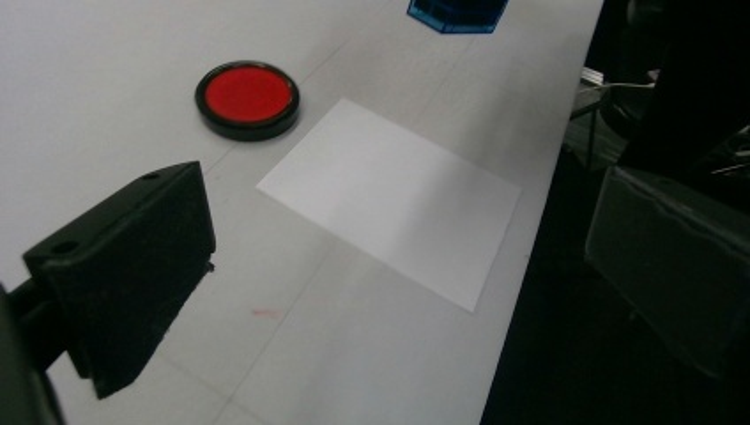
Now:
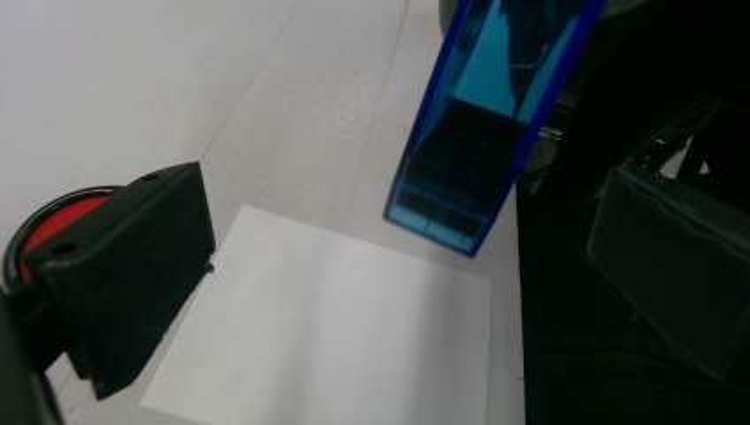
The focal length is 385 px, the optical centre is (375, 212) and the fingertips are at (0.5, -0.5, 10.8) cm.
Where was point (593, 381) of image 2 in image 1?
[590, 280]
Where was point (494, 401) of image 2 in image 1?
[498, 263]
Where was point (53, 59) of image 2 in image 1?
out of view
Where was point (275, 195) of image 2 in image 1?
[366, 97]
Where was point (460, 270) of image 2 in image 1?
[488, 171]
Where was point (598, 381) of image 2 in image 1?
[595, 281]
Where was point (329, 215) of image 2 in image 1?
[403, 117]
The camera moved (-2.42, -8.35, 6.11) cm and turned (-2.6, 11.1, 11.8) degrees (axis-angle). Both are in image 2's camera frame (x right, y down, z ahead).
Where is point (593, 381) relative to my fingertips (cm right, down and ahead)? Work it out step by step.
Same point in image 1: (590, 280)
Lens distortion: small
With the camera's turn undone = (590, 280) rotated by (2.6, -11.1, -11.8) degrees = (507, 223)
Disparity in y = 223 - 381 = -158 px
Pixels from centre = 223 - 212 = 11 px
Depth = (focal length · move down - pixels from centre · move ahead) / disparity = (385 · (-8.35) - 11 · 6.11) / (-158) = (-3214.75 - 67.21) / (-158) = -3281.96 / (-158) = 20.8 cm
Right of the camera = (x - centre x) · depth / focal length = (593 - 375) · 20.8 / 385 = 11.8 cm
Down from the camera = (y - centre y) · depth / focal length = (381 - 212) · 20.8 / 385 = 9.1 cm
Offset = (right, down, depth) - fingertips = (11.8, 9.1, 20.8) - (0.5, -0.5, 10.8) = (11.3, 9.6, 10.0) cm
Would the fingertips close on that exact spot? no
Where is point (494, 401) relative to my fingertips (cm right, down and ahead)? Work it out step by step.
Same point in image 1: (498, 263)
Lens distortion: small
With the camera's turn undone = (498, 263) rotated by (2.6, -11.1, -11.8) degrees = (425, 226)
Disparity in y = 226 - 401 = -175 px
Pixels from centre = 226 - 212 = 14 px
Depth = (focal length · move down - pixels from centre · move ahead) / disparity = (385 · (-8.35) - 14 · 6.11) / (-175) = (-3214.75 - 85.54) / (-175) = -3300.29 / (-175) = 18.9 cm
Right of the camera = (x - centre x) · depth / focal length = (494 - 375) · 18.9 / 385 = 5.8 cm
Down from the camera = (y - centre y) · depth / focal length = (401 - 212) · 18.9 / 385 = 9.3 cm
Offset = (right, down, depth) - fingertips = (5.8, 9.3, 18.9) - (0.5, -0.5, 10.8) = (5.3, 9.8, 8.1) cm
Would the fingertips close on that exact spot? no
